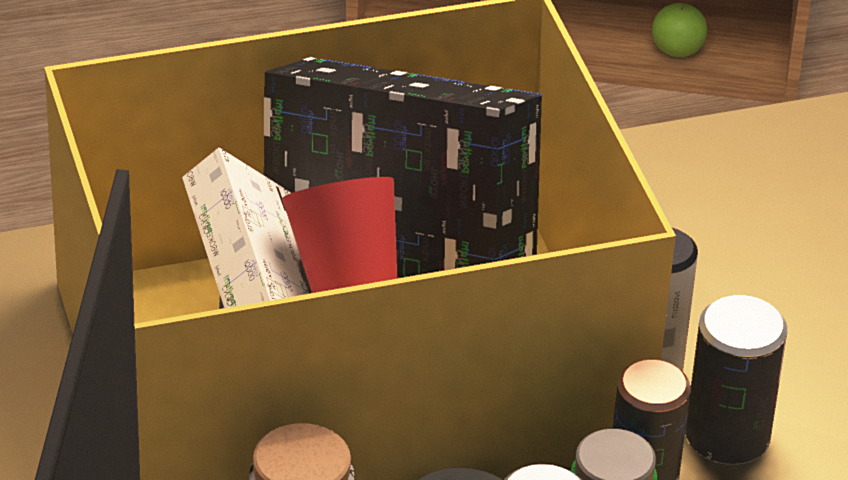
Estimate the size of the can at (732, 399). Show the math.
Physical size ≈ 13.3 cm
Endpoints: (723, 463), (747, 296)
Size in pixels = √((747 - 723)² + (463 - 296)²) = 169 px
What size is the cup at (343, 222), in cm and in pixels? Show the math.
Physical size ≈ 7.5 cm
Endpoints: (336, 182), (354, 285)
Size in pixels = √((354 - 336)² + (285 - 182)²) = 105 px
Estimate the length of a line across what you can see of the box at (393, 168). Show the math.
Physical size ≈ 21.6 cm
Endpoints: (264, 165), (538, 173)
Size in pixels = √((538 - 264)² + (173 - 165)²) = 274 px
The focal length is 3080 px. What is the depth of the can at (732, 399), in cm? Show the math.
Depth = focal length · physical size / size in pixels = 3080 · 13.3 / 169 = 242.4 cm
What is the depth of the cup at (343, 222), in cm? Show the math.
Depth = focal length · physical size / size in pixels = 3080 · 7.5 / 105 = 220.0 cm
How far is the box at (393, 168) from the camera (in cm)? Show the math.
Depth = focal length · physical size / size in pixels = 3080 · 21.6 / 274 = 242.8 cm
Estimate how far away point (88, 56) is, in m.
4.071
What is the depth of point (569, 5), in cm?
416.6
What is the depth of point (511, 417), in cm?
229.1
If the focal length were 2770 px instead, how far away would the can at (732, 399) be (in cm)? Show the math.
Depth = focal length · physical size / size in pixels = 2770 · 13.3 / 169 = 218.0 cm
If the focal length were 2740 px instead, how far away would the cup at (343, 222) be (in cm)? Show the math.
Depth = focal length · physical size / size in pixels = 2740 · 7.5 / 105 = 195.7 cm
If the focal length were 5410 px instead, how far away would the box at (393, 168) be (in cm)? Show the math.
Depth = focal length · physical size / size in pixels = 5410 · 21.6 / 274 = 426.5 cm
